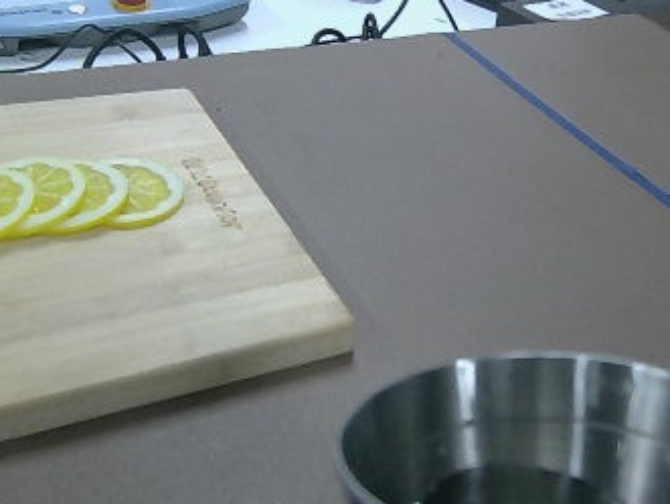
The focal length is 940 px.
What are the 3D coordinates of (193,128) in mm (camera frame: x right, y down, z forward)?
(-79, -70, 547)

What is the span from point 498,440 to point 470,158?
1.456 ft

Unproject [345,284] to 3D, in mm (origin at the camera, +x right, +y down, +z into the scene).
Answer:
(5, 16, 464)

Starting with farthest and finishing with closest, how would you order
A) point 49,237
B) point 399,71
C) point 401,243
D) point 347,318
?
1. point 399,71
2. point 401,243
3. point 49,237
4. point 347,318

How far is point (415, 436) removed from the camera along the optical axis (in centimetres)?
14.2

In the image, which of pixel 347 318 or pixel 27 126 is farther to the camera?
pixel 27 126

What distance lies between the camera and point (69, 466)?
36.2 centimetres

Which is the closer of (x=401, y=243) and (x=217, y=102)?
(x=401, y=243)

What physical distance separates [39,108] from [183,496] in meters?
0.29

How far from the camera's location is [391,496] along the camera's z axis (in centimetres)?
13.8

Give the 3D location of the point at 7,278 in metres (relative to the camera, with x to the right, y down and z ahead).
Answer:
(-0.138, 0.011, 0.424)

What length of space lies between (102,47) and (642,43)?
1.593 ft

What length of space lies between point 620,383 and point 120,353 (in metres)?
0.28

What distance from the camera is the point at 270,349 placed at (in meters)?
0.40

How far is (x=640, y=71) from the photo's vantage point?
717mm

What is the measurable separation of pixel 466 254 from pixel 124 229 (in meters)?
0.17

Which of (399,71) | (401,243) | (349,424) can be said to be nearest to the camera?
(349,424)

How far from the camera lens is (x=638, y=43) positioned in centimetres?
76.6

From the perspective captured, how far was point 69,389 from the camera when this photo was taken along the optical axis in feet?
1.22

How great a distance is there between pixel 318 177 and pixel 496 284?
0.434ft

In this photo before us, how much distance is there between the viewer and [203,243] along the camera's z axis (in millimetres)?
453

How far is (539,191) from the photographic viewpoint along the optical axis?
550 millimetres
